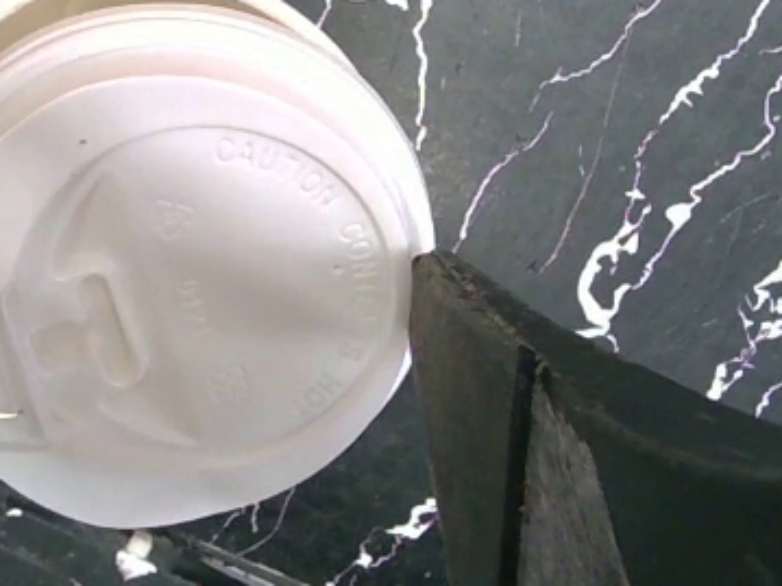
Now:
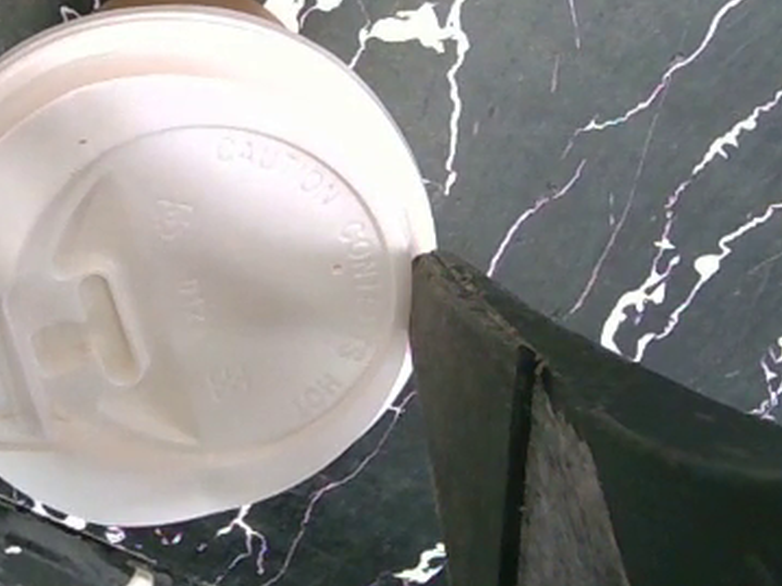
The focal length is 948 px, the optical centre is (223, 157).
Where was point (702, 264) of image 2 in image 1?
[674, 213]
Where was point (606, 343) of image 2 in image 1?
[585, 299]
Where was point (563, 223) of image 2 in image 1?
[533, 175]
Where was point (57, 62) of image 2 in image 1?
moved
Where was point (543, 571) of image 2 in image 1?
on the gripper
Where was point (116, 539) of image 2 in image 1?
hidden
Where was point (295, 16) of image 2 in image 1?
out of view
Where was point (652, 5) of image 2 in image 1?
out of view
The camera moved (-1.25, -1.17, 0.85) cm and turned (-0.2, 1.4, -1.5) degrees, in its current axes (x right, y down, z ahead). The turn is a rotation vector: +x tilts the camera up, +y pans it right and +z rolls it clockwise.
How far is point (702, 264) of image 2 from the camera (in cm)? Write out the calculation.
Same point in image 1: (674, 213)
Lens distortion: small
Without the rotation = (674, 213) rotated by (0.2, -1.4, 1.5) degrees = (644, 220)
Parallax in x = 644 − 702 = -58 px
Pixels from centre = 644 − 223 = 421 px
Depth = (focal length × move right − pixels from centre × move ahead) ÷ parallax = (948 × (-1.25) − 421 × 0.85) ÷ (-58) = (-1185 − 357.85) ÷ (-58) = -1542.85 ÷ (-58) = 26.6 cm
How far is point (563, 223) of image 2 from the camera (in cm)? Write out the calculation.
Same point in image 1: (533, 175)
Lens distortion: small
Without the rotation = (533, 175) rotated by (0.2, -1.4, 1.5) degrees = (507, 179)
Parallax in x = 507 − 563 = -56 px
Pixels from centre = 507 − 223 = 284 px
Depth = (focal length × move right − pixels from centre × move ahead) ÷ parallax = (948 × (-1.25) − 284 × 0.85) ÷ (-56) = (-1185 − 241.4) ÷ (-56) = -1426.4 ÷ (-56) = 25.5 cm
